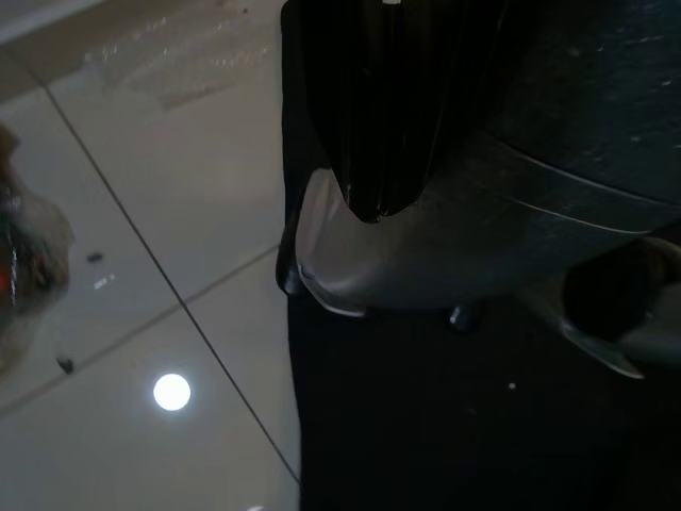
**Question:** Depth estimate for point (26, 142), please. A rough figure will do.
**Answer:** 52cm

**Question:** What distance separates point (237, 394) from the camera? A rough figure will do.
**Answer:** 54cm

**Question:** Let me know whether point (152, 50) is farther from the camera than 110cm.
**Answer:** no

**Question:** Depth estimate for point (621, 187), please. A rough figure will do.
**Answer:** 11cm

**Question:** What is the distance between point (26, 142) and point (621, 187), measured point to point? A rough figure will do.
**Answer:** 64cm

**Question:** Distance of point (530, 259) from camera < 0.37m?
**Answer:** yes

